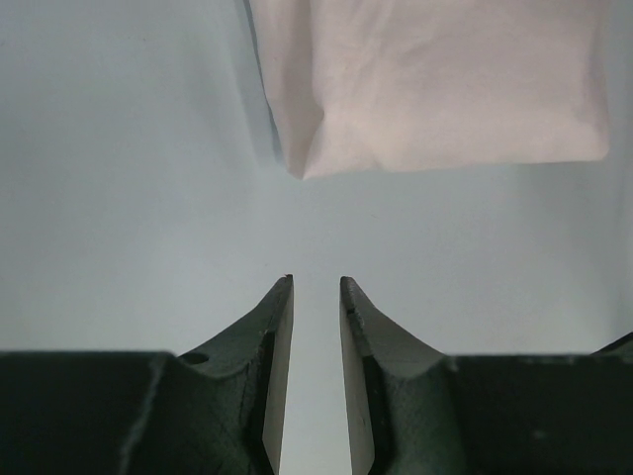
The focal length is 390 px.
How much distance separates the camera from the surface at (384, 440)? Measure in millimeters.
64 mm.
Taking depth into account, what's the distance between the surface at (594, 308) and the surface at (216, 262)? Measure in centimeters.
42.2 cm.
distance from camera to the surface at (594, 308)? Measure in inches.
17.0 in.
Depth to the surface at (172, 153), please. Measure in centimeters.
22.4 cm.
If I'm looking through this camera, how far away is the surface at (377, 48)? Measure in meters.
0.203 m.
